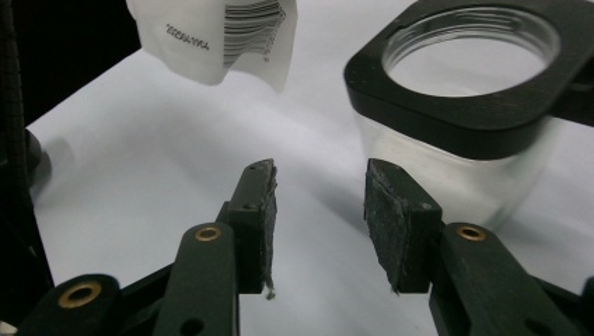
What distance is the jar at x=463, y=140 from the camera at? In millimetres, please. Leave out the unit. 94
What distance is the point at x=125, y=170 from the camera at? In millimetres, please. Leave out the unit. 272
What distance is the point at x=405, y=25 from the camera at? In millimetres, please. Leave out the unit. 129
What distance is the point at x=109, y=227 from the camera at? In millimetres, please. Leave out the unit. 233
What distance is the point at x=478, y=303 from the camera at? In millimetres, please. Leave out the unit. 52
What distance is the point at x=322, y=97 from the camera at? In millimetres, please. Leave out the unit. 247
